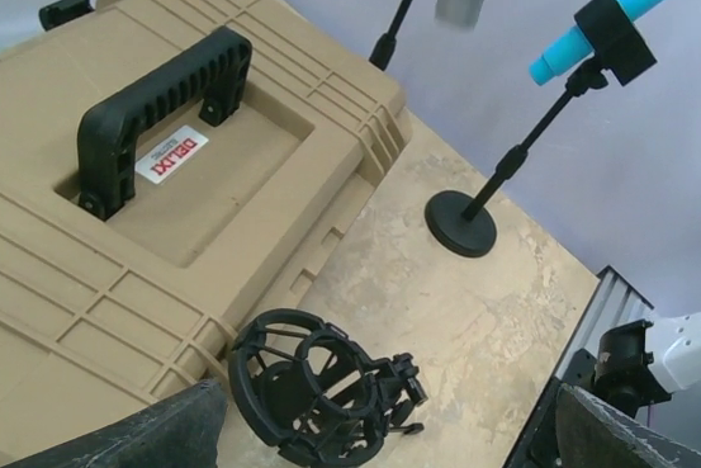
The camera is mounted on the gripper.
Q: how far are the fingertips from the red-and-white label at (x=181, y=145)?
approx. 29.4 centimetres
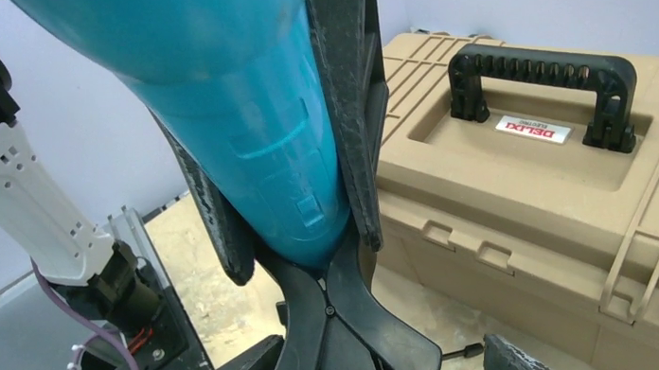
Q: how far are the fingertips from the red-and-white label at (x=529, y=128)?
approx. 24.0 centimetres
